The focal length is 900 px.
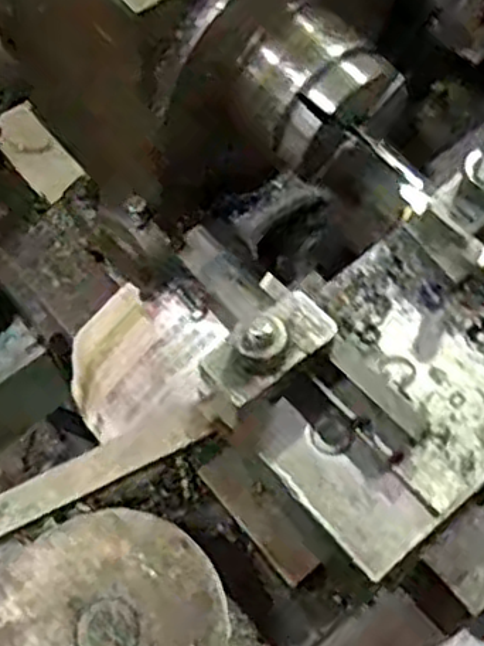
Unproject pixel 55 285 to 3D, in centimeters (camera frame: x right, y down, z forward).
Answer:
(-13.7, -2.8, 66.2)

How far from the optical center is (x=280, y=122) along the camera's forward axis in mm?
425

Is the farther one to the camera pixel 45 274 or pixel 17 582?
pixel 45 274

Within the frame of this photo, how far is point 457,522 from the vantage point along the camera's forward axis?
427 mm

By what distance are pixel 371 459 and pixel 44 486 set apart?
143 mm

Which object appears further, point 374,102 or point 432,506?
point 374,102

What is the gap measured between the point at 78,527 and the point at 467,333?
0.637 feet

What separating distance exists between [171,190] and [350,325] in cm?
14.8

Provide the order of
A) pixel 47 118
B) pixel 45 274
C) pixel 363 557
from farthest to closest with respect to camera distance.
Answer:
pixel 45 274 → pixel 47 118 → pixel 363 557

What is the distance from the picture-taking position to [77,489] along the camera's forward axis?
1.317 ft

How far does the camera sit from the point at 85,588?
38.7 cm

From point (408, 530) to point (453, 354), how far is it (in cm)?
8.3

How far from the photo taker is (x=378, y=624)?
20.15 inches

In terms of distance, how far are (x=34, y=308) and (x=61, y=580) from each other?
314 mm

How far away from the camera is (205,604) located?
380 mm

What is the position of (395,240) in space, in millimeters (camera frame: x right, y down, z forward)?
(73, -40, 429)

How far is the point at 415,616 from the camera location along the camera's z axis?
508mm

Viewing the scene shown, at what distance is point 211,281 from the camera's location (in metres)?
0.521

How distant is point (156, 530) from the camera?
15.59 inches

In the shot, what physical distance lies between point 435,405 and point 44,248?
382 mm

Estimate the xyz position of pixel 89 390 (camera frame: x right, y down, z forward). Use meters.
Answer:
(-0.106, 0.046, 0.630)

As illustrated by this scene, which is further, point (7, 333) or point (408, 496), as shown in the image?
point (7, 333)

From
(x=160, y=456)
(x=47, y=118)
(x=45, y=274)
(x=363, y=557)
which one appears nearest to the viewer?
(x=363, y=557)
